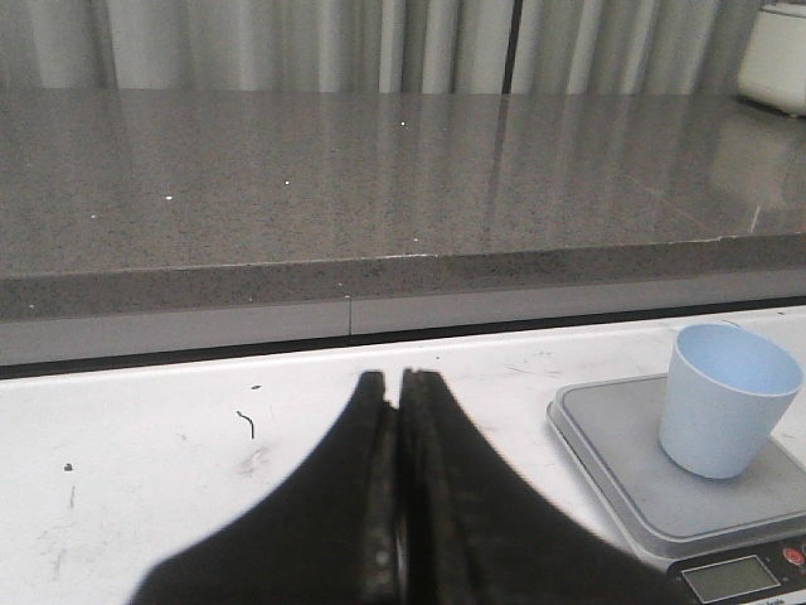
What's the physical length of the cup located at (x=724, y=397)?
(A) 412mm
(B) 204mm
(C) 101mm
(C)
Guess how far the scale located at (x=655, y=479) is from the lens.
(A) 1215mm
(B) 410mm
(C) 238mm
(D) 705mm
(B)
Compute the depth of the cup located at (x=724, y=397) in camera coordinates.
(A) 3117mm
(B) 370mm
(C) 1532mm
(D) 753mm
(B)
